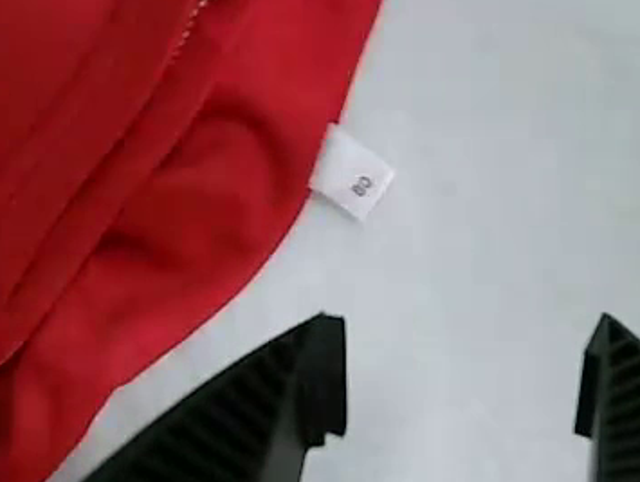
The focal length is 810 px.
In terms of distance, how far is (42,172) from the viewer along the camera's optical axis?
0.177m

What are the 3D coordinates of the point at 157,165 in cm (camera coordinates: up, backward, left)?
(1.6, -17.7, 3.4)

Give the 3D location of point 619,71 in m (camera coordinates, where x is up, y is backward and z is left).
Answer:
(0.037, -0.171, -0.064)

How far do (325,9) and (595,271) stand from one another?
0.083 m

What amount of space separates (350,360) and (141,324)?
0.049 meters

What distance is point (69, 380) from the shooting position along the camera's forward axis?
18.6cm

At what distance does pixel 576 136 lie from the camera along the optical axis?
6.90 inches

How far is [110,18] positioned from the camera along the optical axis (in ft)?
0.566

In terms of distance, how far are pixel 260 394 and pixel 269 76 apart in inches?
3.29

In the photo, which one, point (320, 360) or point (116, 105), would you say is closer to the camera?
point (320, 360)

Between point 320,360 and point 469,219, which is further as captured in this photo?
point 469,219

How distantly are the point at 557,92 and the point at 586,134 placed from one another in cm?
1.1

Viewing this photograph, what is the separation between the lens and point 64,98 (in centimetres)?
17.6

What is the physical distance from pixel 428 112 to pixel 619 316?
0.064m

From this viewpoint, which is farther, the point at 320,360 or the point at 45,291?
the point at 45,291

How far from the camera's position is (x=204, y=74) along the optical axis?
0.169 m

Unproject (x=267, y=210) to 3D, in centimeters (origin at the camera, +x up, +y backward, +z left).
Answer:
(0.7, -18.4, 1.2)

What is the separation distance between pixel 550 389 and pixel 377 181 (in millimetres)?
64

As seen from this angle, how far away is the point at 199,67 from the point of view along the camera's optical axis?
16.9 cm

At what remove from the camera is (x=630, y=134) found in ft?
0.569

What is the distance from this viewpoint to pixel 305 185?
0.182 meters
